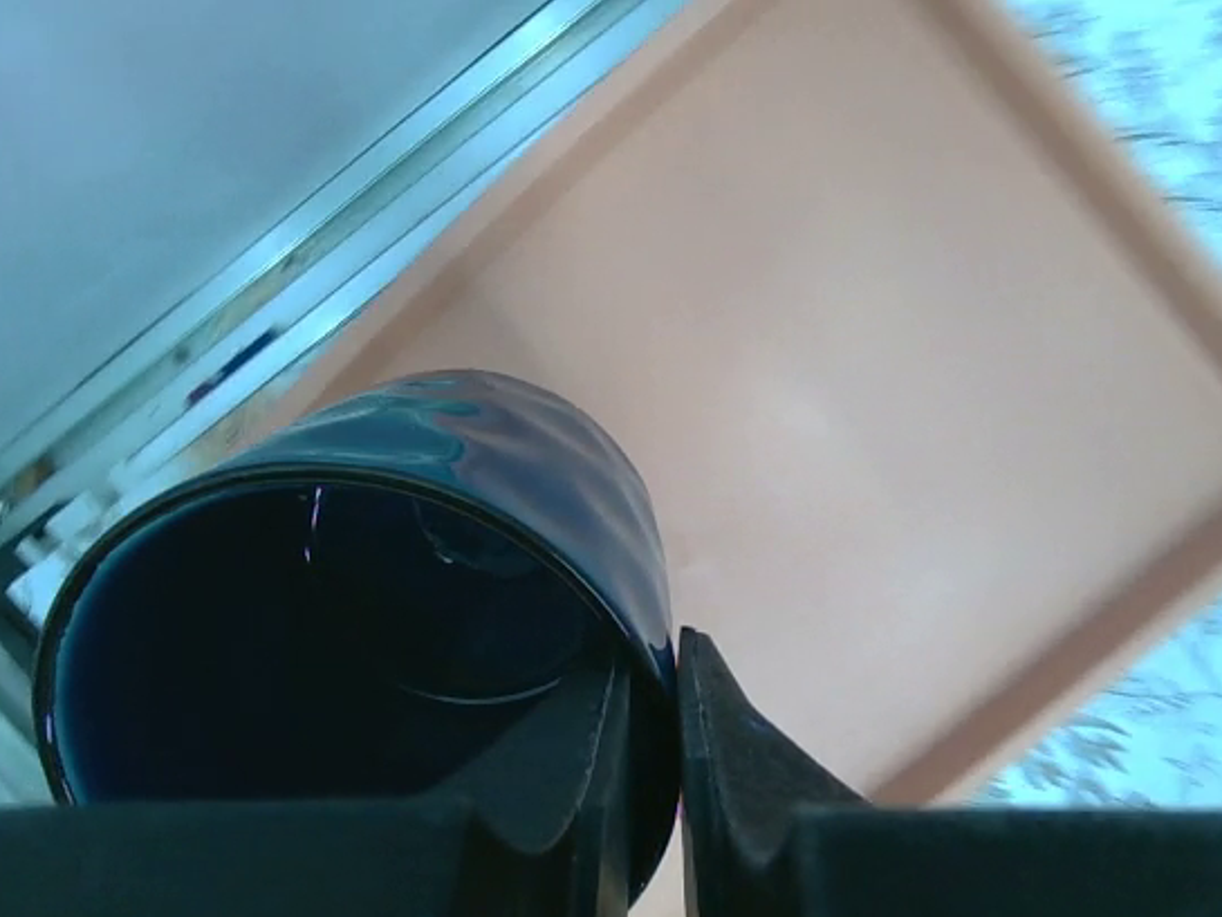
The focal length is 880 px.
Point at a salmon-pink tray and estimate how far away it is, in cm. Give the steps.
Pixel: (864, 400)
Opposite edges: (547, 135), (1048, 725)
Apparent span = √((1048 − 547)² + (725 − 135)²) = 774 px
True span ≈ 23.5 cm
Depth = focal length × true span ÷ apparent span = 880 × 23.5 ÷ 774 = 26.7 cm
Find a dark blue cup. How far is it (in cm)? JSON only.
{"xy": [371, 579], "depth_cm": 18.0}
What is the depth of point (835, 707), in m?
0.298
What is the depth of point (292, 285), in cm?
30.3
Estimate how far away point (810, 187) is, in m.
0.267
